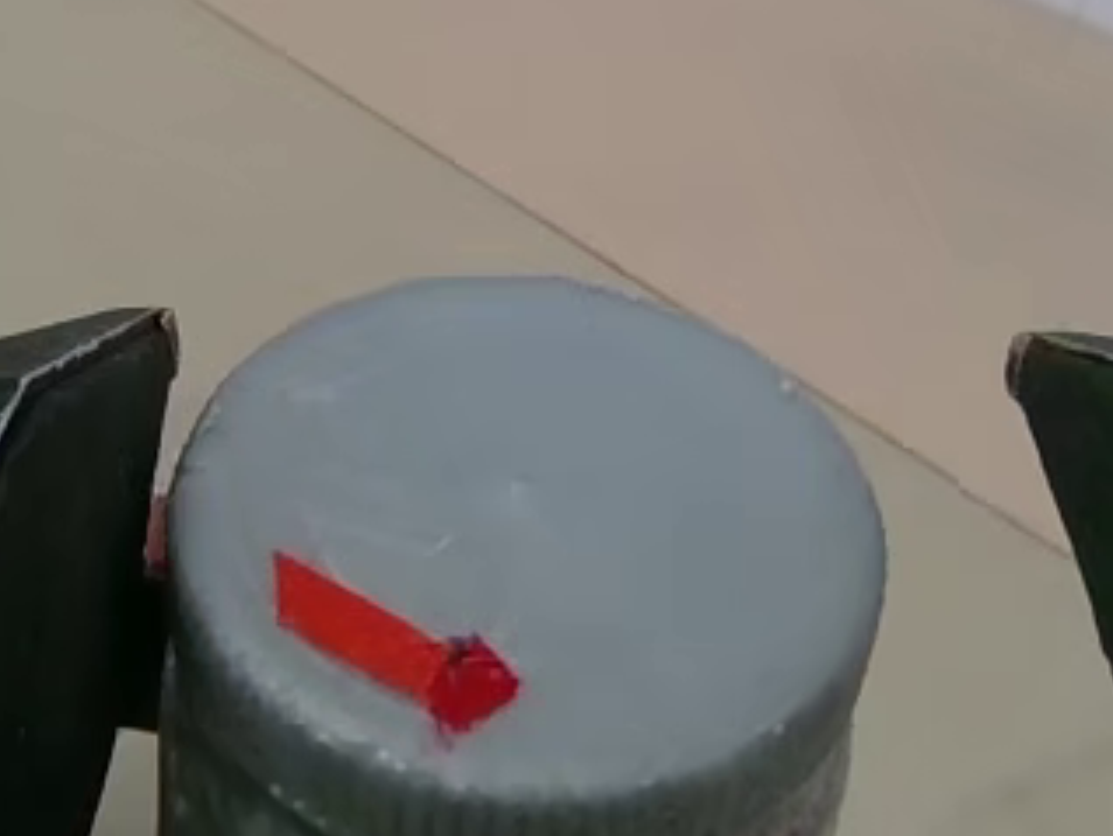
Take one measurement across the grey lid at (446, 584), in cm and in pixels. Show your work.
Real span: about 4.1 cm
Edges: (176, 584), (880, 584)
Span in pixels = 880 - 176 = 704 px
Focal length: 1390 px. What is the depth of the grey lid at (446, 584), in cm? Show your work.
Distance = focal length * real span / span in pixels = 1390 * 4.1 / 704 = 8.1 cm
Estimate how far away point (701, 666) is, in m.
0.08
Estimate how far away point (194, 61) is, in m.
0.48
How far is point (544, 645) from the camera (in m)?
0.08
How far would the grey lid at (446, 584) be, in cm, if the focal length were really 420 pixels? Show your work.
Distance = focal length * real span / span in pixels = 420 * 4.1 / 704 = 2.4 cm
